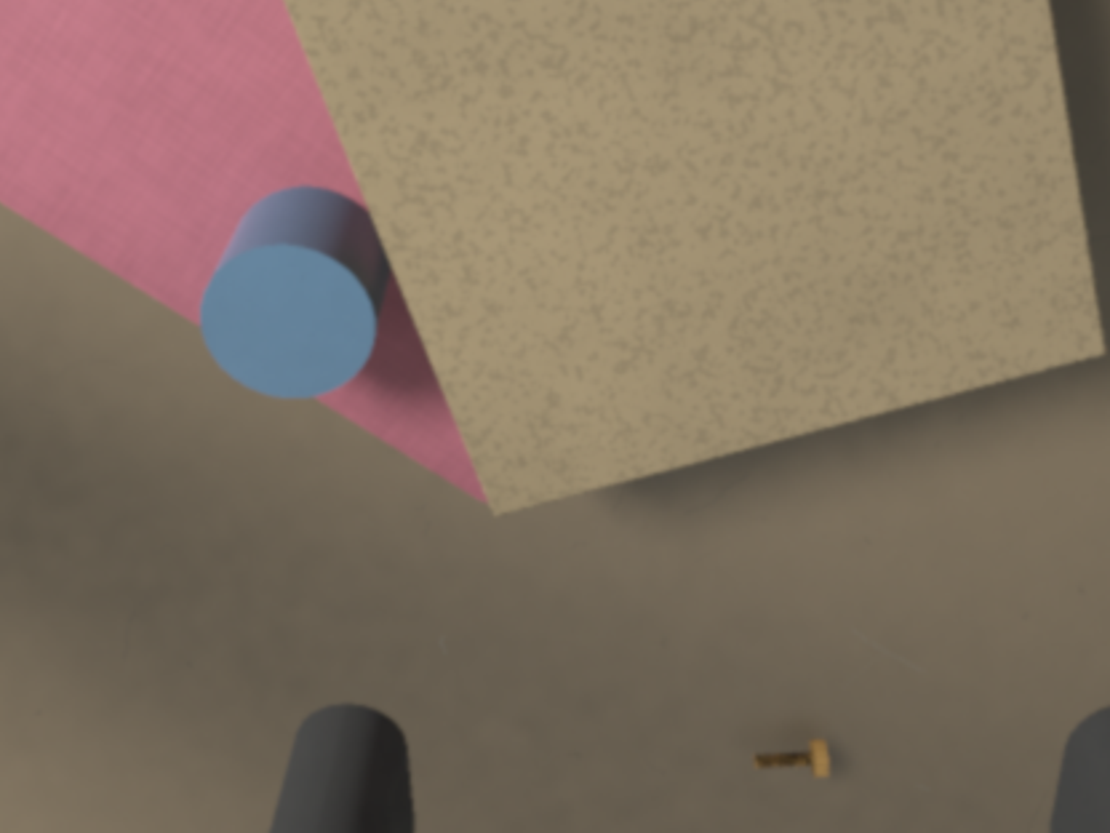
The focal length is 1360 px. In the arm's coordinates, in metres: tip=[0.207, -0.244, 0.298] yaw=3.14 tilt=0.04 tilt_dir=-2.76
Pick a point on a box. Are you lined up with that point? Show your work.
Box: pixel (660, 9)
Going straight down, the gripper lands at: (621, 60)
Offset right in the picture ~ 0.009 m
Offset up in the picture ~ 0.011 m
Picture right, in the arm's axes = (cos(yaw), sin(yaw)) = (cos(3.14), sin(3.14)) = (-1.000, 0.002)
Picture up, in the arm's axes = (-sin(yaw), cos(yaw)) = (-0.002, -1.000)
Move = offset right * picture right + offset up * picture up = 0.009 * (-1.000, 0.002) + 0.011 * (-0.002, -1.000) = (-0.009, -0.011) m
New position = tip + move = (0.207, -0.244) + (-0.009, -0.011) = (0.198, -0.255) m
Distance to move = sqrt((-0.009)**2 + (-0.011)**2) = 0.014 m
Lined up (within 0.02 m)? 0.014 < 0.02, so yes
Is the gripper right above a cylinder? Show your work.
Cylinder: pixel (297, 295)
Going straight down, the gripper lands at: (621, 60)
Offset right in the picture ~ -0.081 m
Offset up in the picture ~ -0.064 m
Picture right, in the arm's axes = (cos(yaw), sin(yaw)) = (cos(3.14), sin(3.14)) = (-1.000, 0.002)
Picture up, in the arm's axes = (-sin(yaw), cos(yaw)) = (-0.002, -1.000)
Move = offset right * picture right + offset up * picture up = -0.081 * (-1.000, 0.002) + (-0.064) * (-0.002, -1.000) = (0.081, 0.064) m
New position = tip + move = (0.207, -0.244) + (0.081, 0.064) = (0.288, -0.180) m
Distance to move = sqrt(0.081**2 + 0.064**2) = 0.103 m
Lined up (within 0.02 m)? 0.103 >= 0.02, so no
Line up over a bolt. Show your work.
Bolt: pixel (799, 759)
Going straight down, the gripper lands at: (621, 60)
Offset right in the picture ~ 0.061 m
Offset up in the picture ~ -0.260 m
Picture right, in the arm's axes = (cos(yaw), sin(yaw)) = (cos(3.14), sin(3.14)) = (-1.000, 0.002)
Picture up, in the arm's axes = (-sin(yaw), cos(yaw)) = (-0.002, -1.000)
Move = offset right * picture right + offset up * picture up = 0.061 * (-1.000, 0.002) + (-0.260) * (-0.002, -1.000) = (-0.060, 0.260) m
New position = tip + move = (0.207, -0.244) + (-0.060, 0.260) = (0.147, 0.016) m
Distance to move = sqrt((-0.060)**2 + 0.260**2) = 0.267 m
Already lined up (within 0.02 m)? 0.267 >= 0.02, so no
